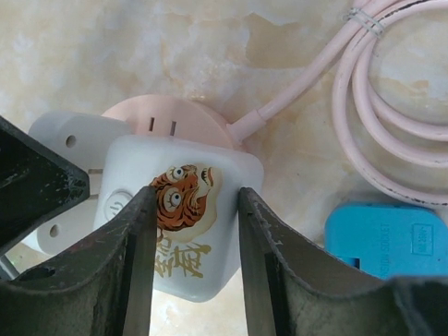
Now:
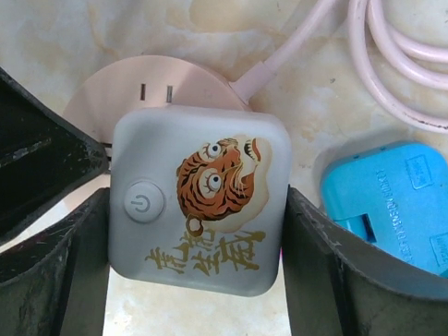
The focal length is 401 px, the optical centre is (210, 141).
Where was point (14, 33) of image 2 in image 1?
[100, 62]
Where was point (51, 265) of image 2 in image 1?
on the gripper
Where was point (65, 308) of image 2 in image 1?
on the gripper
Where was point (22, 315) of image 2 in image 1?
on the gripper
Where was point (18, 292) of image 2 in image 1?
on the gripper
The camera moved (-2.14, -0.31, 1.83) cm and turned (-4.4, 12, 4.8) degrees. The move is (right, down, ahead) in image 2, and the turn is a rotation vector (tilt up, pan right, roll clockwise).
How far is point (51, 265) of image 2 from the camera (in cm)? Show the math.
Match in image 1: it moves with the camera, so can't triangulate
Depth by eye ≈ 8.2 cm
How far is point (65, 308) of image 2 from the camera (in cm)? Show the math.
Match in image 1: it moves with the camera, so can't triangulate
Depth by eye ≈ 9.0 cm
